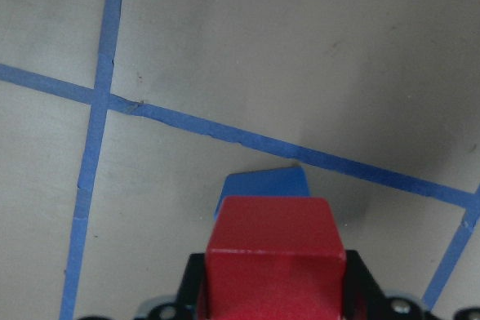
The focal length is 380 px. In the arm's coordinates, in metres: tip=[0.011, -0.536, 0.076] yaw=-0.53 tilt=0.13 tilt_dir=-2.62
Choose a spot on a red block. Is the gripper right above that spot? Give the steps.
Red block: pixel (276, 254)
Going straight down, the gripper lands at: (272, 272)
Offset right in the picture ≈ 0.001 m
Offset up in the picture ≈ 0.019 m
Picture right, in the arm's axes = (cos(yaw), sin(yaw)) = (cos(-0.53), sin(-0.53)) = (0.863, -0.506)
Picture up, in the arm's axes = (-sin(yaw), cos(yaw)) = (0.506, 0.863)
Move = offset right · picture right + offset up · picture up = 0.001 · (0.863, -0.506) + 0.019 · (0.506, 0.863) = (0.010, 0.016) m
New position = tip + move = (0.011, -0.536) + (0.010, 0.016) = (0.021, -0.520) m
Length of the move = √(0.010² + 0.016²) = 0.019 m
Lined up (within 0.02 m)? 0.019 < 0.02, so yes
